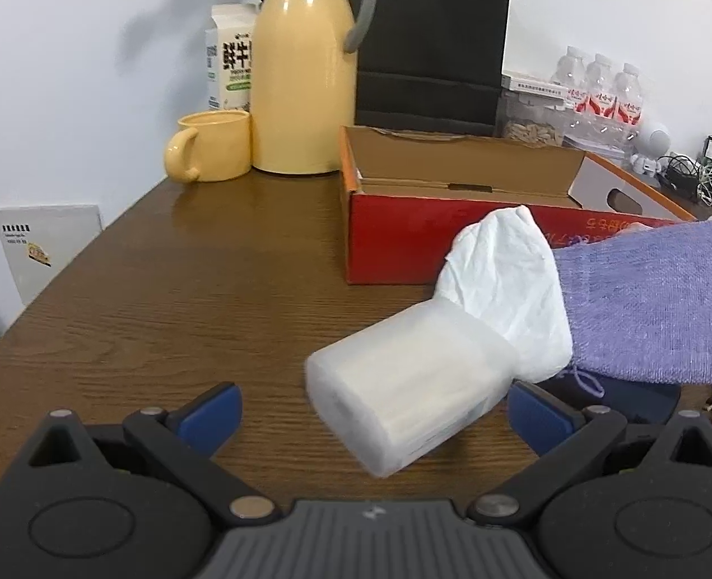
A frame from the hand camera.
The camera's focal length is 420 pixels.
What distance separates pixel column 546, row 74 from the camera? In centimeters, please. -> 64.7 centimeters.
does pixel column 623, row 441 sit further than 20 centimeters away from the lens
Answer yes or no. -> No.
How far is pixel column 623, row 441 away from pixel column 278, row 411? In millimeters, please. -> They're about 166 millimeters apart.
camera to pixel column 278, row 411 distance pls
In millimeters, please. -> 208 millimeters from the camera.
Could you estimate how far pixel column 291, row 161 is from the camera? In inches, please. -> I'd estimate 19.8 inches.
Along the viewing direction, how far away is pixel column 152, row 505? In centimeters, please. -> It's about 5.6 centimeters away.
